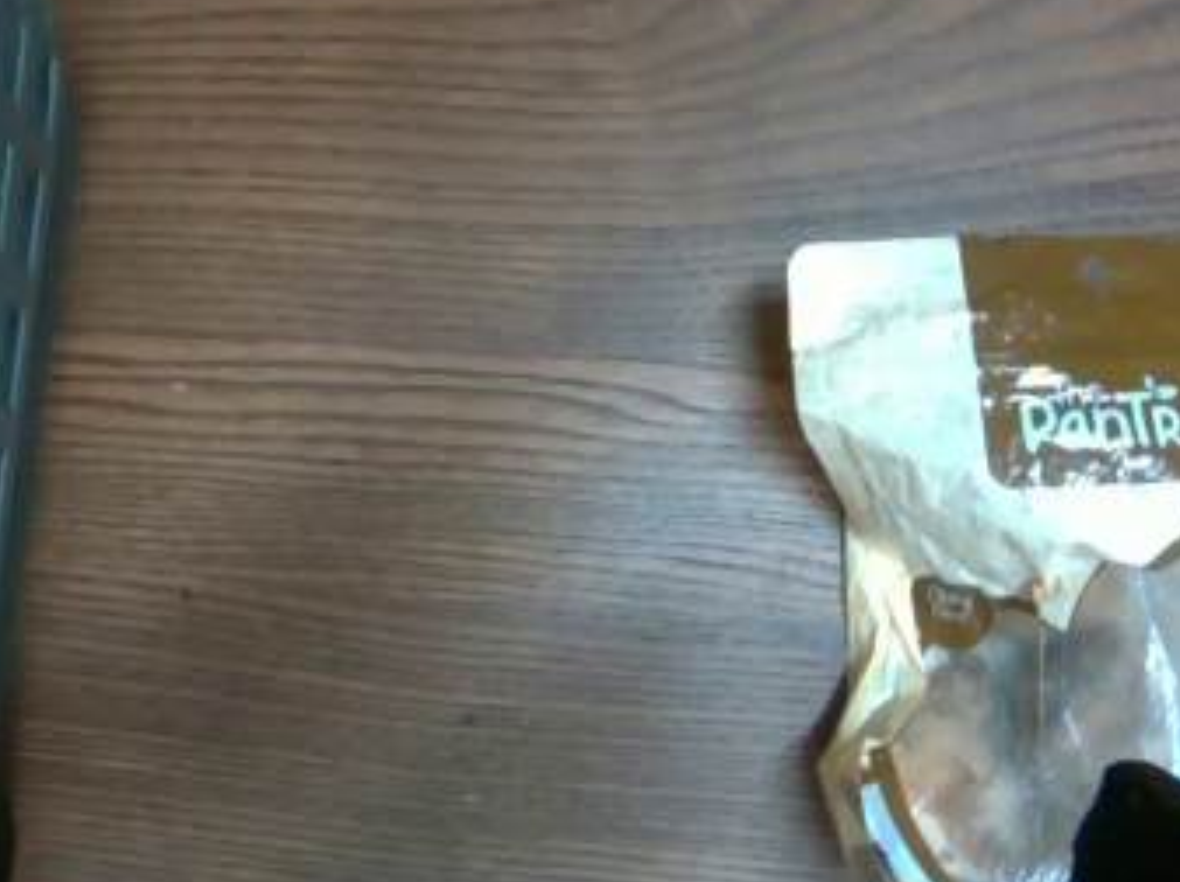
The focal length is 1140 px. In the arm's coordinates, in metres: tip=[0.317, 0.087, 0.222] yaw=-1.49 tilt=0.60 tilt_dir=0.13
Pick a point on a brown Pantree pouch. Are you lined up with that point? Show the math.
Brown Pantree pouch: at (1069, 390)
Going straight down, the gripper lands at: (554, 646)
Error right in the picture ≈ 0.125 m
Error up in the picture ≈ 0.065 m
Picture right, in the arm's axes = (cos(yaw), sin(yaw)) = (cos(-1.49), sin(-1.49)) = (0.081, -0.997)
Picture up, in the arm's axes = (-sin(yaw), cos(yaw)) = (0.997, 0.081)
Move = error right × picture right + error up × picture up = 0.125 × (0.081, -0.997) + 0.065 × (0.997, 0.081) = (0.075, -0.119) m
Target = tip + move = (0.317, 0.087) + (0.075, -0.119) = (0.392, -0.032) m
Length of the move = √(0.075² + (-0.119)²) = 0.141 m
Lined up (within 0.02 m)? 0.141 ≥ 0.02, so no
